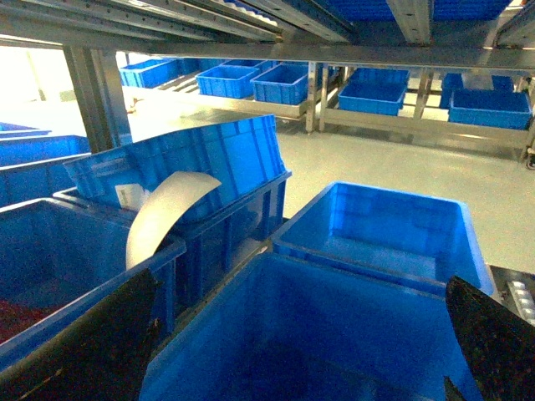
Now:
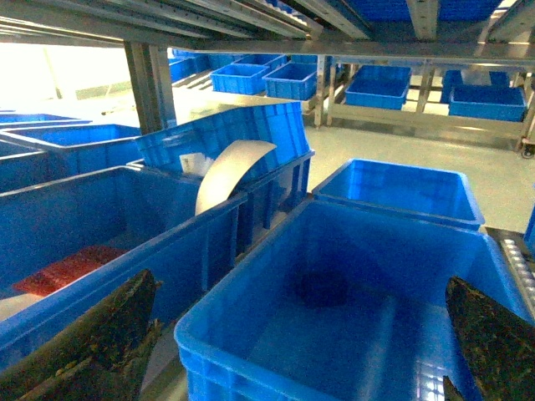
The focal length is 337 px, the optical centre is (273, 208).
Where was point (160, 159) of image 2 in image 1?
[94, 189]
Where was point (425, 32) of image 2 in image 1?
[416, 35]
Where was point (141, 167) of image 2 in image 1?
[68, 200]
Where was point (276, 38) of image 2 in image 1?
[241, 41]
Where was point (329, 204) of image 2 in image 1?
[290, 260]
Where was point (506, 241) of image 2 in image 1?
[514, 284]
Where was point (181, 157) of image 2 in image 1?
[117, 188]
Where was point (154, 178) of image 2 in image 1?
[79, 216]
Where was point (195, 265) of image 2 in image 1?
hidden
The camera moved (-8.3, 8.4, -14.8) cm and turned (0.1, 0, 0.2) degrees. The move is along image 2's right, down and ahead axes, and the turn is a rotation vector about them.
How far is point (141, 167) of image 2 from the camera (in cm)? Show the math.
Same point in image 1: (68, 200)
Lens distortion: small
Without the rotation = (68, 200) rotated by (-0.1, 0, -0.2) degrees = (68, 201)
Parallax in x = 68 - 141 = -73 px
Pixels from centre = 68 - 273 = -205 px
Depth = (focal length * move right - pixels from centre * move ahead) / parallax = (337 * (-8.3) - (-205) * (-14.8)) / (-73) = (-2797.1 - 3034) / (-73) = -5831.1 / (-73) = 79.9 cm
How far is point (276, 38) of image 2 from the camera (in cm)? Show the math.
Same point in image 1: (241, 41)
Lens distortion: small
Without the rotation = (241, 41) rotated by (-0.1, 0, -0.2) degrees = (240, 42)
Parallax in x = 240 - 276 = -36 px
Pixels from centre = 240 - 273 = -33 px
Depth = (focal length * move right - pixels from centre * move ahead) / parallax = (337 * (-8.3) - (-33) * (-14.8)) / (-36) = (-2797.1 - 488.4) / (-36) = -3285.5 / (-36) = 91.3 cm
